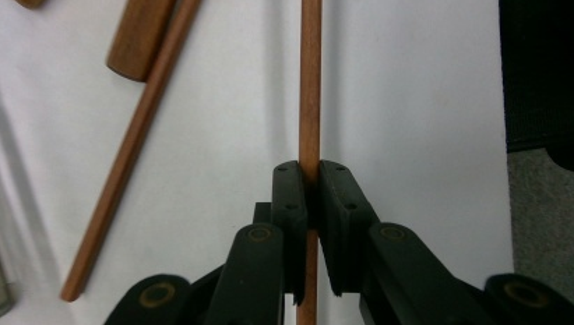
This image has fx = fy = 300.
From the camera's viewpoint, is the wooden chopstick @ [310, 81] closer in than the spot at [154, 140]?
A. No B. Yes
B.
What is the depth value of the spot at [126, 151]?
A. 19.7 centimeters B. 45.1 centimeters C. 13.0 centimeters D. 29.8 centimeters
C.
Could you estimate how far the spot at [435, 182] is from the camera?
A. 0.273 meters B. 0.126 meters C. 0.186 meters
B.
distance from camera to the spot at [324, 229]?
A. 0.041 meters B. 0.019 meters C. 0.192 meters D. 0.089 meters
D.
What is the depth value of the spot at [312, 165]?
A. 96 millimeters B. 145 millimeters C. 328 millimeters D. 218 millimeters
A.
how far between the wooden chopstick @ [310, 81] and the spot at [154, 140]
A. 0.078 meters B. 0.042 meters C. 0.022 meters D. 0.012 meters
A.
